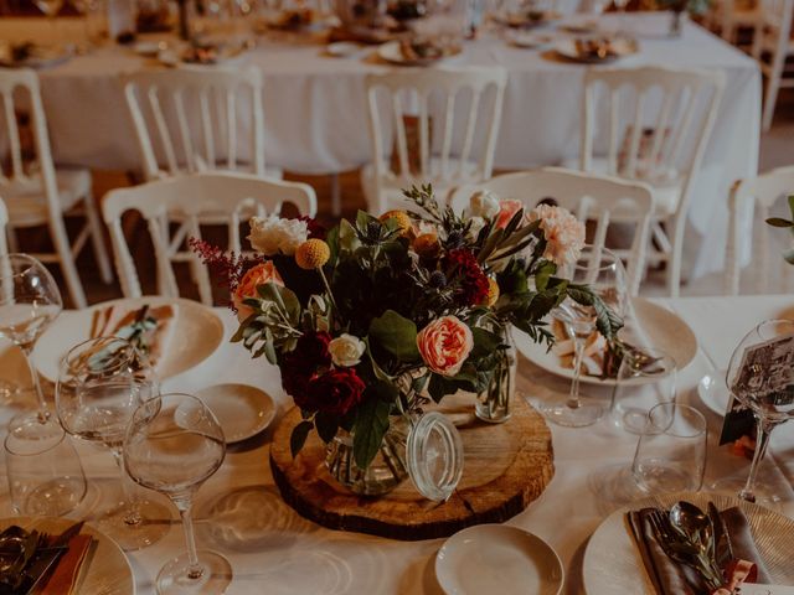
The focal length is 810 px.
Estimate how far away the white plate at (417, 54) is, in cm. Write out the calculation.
Endpoints: (373, 52), (458, 52)
True size: about 31.1 cm
Size in pixels = 458 - 373 = 85 px
Depth = focal length * true size / size in pixels = 810 * 31.1 / 85 = 296.4 cm
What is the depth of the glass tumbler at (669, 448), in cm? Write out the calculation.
Endpoints: (669, 402), (669, 493)
True size: about 12.3 cm
Size in pixels = 493 - 402 = 91 px
Depth = focal length * true size / size in pixels = 810 * 12.3 / 91 = 109.5 cm
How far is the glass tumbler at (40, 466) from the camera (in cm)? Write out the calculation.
Endpoints: (51, 415), (51, 517)
True size: about 13.4 cm
Size in pixels = 517 - 415 = 102 px
Depth = focal length * true size / size in pixels = 810 * 13.4 / 102 = 106.4 cm
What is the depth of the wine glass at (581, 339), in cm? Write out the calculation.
Endpoints: (600, 248), (575, 427)
True size: about 27.0 cm
Size in pixels = sqrt((600 - 575)^2 + (427 - 248)^2) = 181 px
Depth = focal length * true size / size in pixels = 810 * 27.0 / 181 = 120.8 cm
